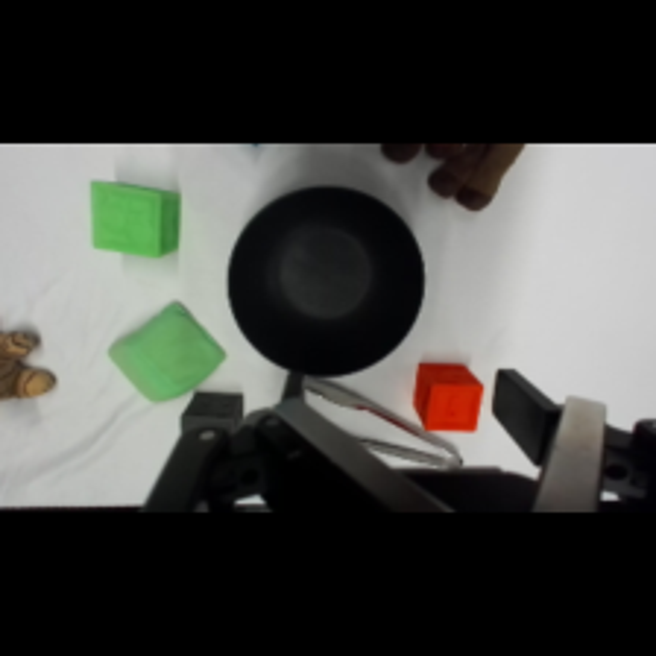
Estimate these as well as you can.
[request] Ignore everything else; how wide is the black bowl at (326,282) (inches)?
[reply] 6.9
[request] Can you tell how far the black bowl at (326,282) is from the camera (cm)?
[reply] 37.3
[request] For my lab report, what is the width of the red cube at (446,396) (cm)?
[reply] 6.4
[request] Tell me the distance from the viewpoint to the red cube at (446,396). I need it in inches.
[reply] 14.3
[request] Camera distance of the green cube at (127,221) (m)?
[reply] 0.302
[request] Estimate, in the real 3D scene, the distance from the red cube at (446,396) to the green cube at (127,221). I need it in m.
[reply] 0.339
